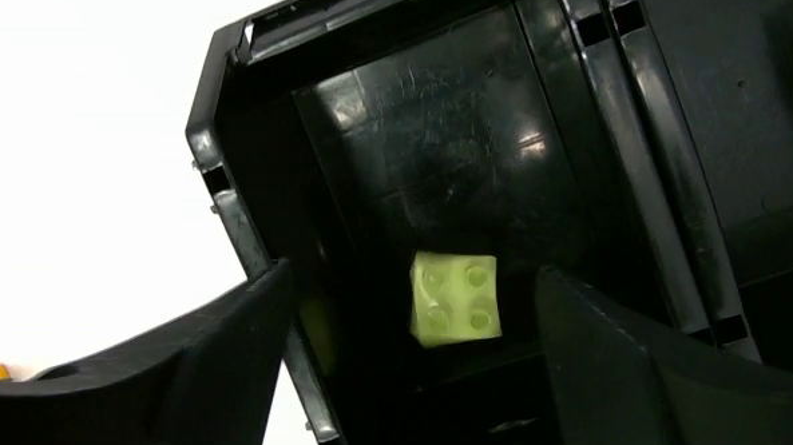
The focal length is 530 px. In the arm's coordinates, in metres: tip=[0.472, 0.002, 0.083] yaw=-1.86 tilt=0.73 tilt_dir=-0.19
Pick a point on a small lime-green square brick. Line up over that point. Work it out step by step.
Small lime-green square brick: at (454, 289)
Where the gripper would land: (432, 230)
Gap right in the picture ≈ 0.009 m
Gap up in the picture ≈ -0.020 m
Picture right, in the arm's axes = (cos(yaw), sin(yaw)) = (cos(-1.86), sin(-1.86)) = (-0.285, -0.958)
Picture up, in the arm's axes = (-sin(yaw), cos(yaw)) = (0.958, -0.285)
Move = gap right × picture right + gap up × picture up = 0.009 × (-0.285, -0.958) + (-0.020) × (0.958, -0.285) = (-0.022, -0.003) m
New position = tip + move = (0.472, 0.002) + (-0.022, -0.003) = (0.450, -0.001) m
Length of the move = √((-0.022)² + (-0.003)²) = 0.022 m
Lined up already (within 0.02 m)? 0.022 ≥ 0.02, so no
